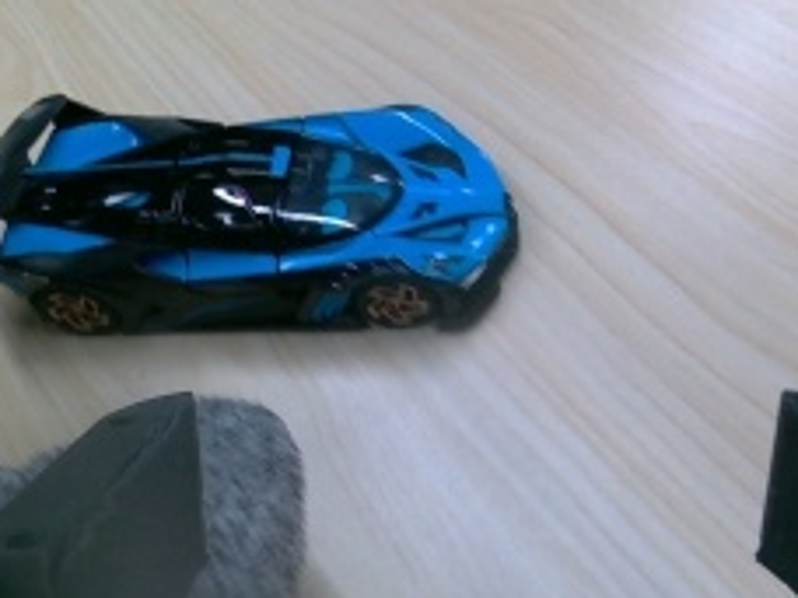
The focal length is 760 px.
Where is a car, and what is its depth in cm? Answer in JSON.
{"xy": [320, 222], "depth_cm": 20.3}
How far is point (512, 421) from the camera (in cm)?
19.6
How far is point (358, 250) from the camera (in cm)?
20.1
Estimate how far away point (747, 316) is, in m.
0.206
